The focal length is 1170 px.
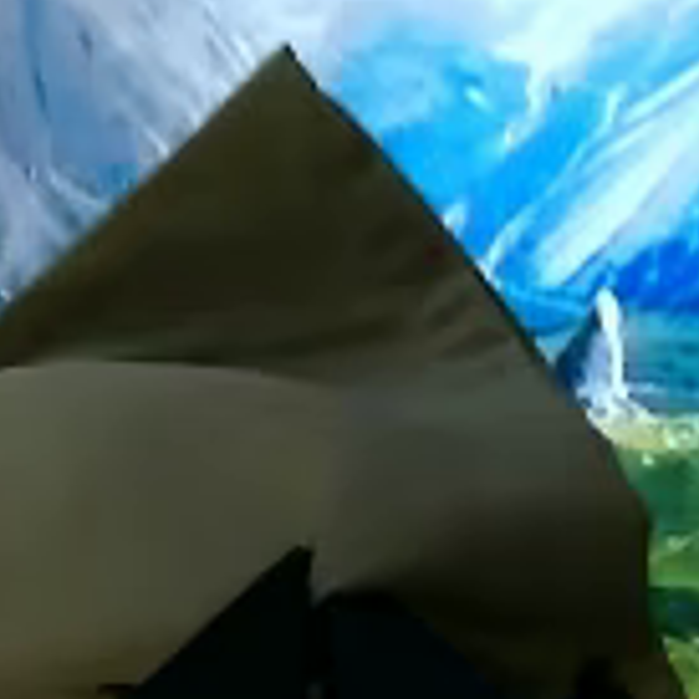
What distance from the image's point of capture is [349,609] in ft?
0.466

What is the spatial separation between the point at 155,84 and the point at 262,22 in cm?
4.1

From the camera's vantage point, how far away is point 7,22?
39.0 cm

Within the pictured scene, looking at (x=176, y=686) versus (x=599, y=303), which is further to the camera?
(x=599, y=303)

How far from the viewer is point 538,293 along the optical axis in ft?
1.082

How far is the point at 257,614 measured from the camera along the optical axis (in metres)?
0.138

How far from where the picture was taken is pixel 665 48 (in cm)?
31.3

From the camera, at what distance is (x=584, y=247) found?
324 mm

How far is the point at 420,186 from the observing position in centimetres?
34.0

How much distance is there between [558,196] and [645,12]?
5.0cm

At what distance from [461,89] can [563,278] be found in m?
0.060

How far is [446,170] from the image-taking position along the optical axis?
1.106ft

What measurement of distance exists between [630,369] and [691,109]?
68mm

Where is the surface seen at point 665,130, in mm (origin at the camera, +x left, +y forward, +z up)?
(-81, 315, 56)

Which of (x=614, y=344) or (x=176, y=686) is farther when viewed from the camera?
(x=614, y=344)

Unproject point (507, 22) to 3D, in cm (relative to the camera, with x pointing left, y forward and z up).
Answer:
(-4.2, 32.8, 8.8)

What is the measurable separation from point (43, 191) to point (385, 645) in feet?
0.963

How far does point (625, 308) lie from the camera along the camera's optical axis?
0.321 metres

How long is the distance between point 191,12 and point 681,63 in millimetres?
146

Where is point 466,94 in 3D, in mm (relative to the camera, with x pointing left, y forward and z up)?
(-32, 333, 70)

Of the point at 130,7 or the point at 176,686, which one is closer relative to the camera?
the point at 176,686
